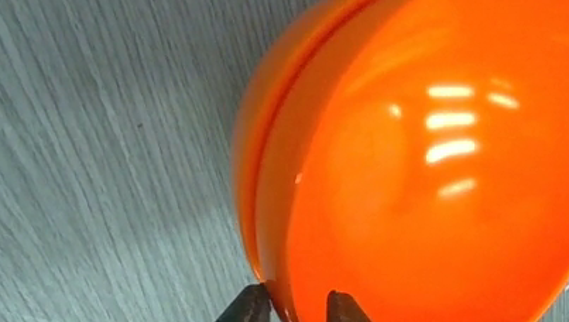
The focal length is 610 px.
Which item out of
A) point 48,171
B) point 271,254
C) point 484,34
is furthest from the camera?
point 48,171

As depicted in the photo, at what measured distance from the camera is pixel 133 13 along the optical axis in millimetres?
183

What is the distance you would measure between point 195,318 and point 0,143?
90 mm

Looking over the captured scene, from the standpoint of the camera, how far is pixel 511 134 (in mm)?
185

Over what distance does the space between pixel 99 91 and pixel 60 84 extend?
0.011 meters

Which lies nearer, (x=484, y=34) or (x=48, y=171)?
(x=484, y=34)

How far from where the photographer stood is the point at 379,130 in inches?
7.24

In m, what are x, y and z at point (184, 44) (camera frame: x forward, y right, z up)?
(0.191, -0.030, 0.035)

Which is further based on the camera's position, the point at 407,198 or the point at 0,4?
the point at 407,198

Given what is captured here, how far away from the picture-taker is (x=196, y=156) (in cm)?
20.3

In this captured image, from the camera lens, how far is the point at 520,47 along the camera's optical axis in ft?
0.546

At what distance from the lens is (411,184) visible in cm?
19.2

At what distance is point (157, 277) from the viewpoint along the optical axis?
0.691 ft

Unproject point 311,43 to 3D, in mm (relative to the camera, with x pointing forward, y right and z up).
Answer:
(137, 6, 25)

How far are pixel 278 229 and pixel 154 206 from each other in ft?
0.283

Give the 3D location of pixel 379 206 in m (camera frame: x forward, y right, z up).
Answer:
(0.190, 0.030, -0.015)

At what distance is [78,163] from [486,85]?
4.89 inches

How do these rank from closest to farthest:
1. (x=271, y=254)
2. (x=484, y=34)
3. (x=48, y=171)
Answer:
(x=271, y=254)
(x=484, y=34)
(x=48, y=171)

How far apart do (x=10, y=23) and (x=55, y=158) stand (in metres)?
0.040

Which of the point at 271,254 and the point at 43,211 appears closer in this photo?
the point at 271,254

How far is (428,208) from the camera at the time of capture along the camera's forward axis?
194mm

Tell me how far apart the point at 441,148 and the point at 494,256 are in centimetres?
3.9

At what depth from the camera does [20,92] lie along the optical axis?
17.8 centimetres
